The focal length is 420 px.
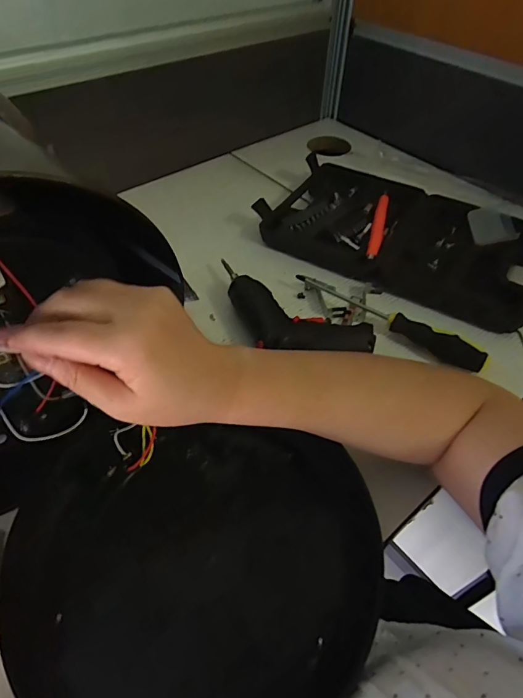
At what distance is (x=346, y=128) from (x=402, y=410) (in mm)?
687

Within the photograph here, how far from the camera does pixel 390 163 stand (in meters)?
0.726

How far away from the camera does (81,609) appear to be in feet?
0.947

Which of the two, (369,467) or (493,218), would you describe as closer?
(369,467)

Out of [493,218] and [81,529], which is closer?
[81,529]

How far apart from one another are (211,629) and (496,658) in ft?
0.579

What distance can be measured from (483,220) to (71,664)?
0.648 metres

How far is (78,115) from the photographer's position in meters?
0.700

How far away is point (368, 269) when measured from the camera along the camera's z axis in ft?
1.730

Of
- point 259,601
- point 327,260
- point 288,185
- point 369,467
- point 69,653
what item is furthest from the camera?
point 288,185

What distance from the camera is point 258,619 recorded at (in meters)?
0.296

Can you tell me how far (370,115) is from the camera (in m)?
0.900

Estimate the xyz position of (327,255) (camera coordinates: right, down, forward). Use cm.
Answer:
(8.7, -12.2, 55.5)

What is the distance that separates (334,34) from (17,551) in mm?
886

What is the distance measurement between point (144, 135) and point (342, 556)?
30.01 inches

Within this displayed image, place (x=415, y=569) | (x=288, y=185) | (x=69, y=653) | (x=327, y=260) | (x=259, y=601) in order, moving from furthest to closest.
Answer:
(x=415, y=569) > (x=288, y=185) > (x=327, y=260) > (x=259, y=601) > (x=69, y=653)

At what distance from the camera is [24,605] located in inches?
10.92

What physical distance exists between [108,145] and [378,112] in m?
0.542

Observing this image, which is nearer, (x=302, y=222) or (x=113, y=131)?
(x=302, y=222)

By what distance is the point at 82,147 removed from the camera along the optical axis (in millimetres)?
735

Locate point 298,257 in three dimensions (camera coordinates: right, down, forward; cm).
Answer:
(4.9, -12.0, 56.2)

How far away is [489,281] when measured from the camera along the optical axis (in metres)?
0.516

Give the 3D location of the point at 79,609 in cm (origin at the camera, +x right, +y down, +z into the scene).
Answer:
(-12.4, 17.7, 28.8)
